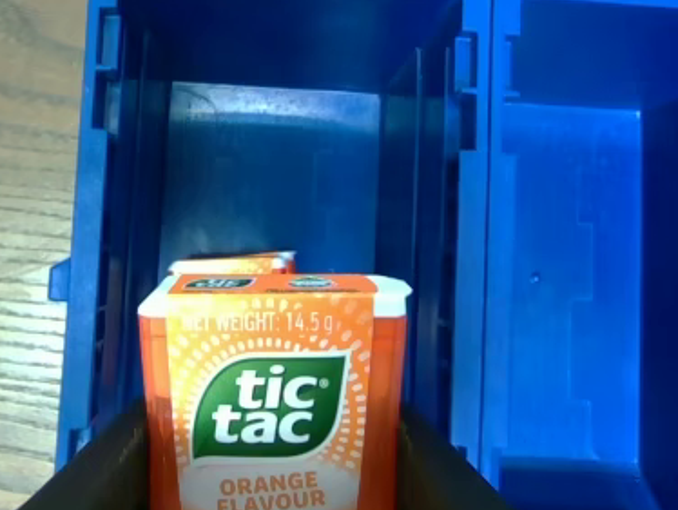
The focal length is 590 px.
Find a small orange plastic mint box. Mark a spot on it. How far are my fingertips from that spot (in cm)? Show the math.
Where the fingertips would meet: at (262, 437), depth ~ 9.6 cm
Small orange plastic mint box: at (271, 347), depth ~ 7.0 cm
Ahead = object depth - fingertip depth = 7.0 - 9.6 = -2.6 cm
Right of the fingertips ~ 0.1 cm
Down from the fingertips ~ -2.1 cm
Straight-line distance = sqrt(ahead**2 + right**2 + down**2) = sqrt((-2.6)**2 + 0.1**2 + (-2.1)**2) = 3.3 cm
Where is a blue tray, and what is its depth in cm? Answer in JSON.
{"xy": [593, 187], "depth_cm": 22.3}
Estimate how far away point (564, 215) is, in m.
0.222
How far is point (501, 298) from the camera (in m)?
0.137
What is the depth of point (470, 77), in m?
0.144
